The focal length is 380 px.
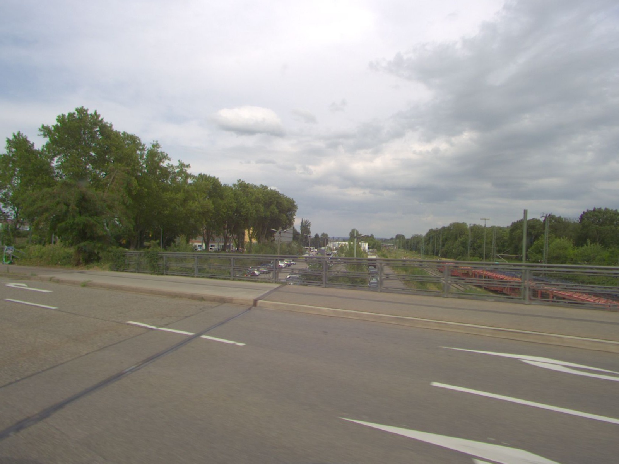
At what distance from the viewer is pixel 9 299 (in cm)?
1071

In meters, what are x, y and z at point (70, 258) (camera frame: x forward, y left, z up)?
(25.36, 15.68, -1.69)

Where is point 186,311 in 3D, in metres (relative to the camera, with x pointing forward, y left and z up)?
(9.17, 2.95, -1.84)

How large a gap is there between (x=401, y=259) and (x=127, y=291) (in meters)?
9.24

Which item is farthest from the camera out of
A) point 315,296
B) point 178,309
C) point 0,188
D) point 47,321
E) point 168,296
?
point 0,188

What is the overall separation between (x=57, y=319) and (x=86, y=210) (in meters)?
17.8

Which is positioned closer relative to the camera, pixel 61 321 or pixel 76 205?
pixel 61 321

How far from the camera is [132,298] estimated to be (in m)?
11.4

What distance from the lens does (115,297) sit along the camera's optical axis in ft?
38.3

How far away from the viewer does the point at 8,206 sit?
248ft

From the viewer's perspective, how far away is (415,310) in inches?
349

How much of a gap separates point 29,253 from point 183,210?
43221 millimetres

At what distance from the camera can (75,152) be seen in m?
54.2

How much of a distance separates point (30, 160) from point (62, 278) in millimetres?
46512

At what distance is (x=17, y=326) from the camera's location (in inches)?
278

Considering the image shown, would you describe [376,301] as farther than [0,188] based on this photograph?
No

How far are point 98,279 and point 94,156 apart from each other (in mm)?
49163

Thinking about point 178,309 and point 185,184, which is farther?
point 185,184

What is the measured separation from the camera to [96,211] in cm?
2453

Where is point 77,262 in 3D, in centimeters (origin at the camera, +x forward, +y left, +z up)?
(2363, 1422, -179)

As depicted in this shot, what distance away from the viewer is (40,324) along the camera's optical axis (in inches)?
288

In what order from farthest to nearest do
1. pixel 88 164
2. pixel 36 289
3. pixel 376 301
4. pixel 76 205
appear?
1. pixel 88 164
2. pixel 76 205
3. pixel 36 289
4. pixel 376 301

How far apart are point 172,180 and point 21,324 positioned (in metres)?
66.4
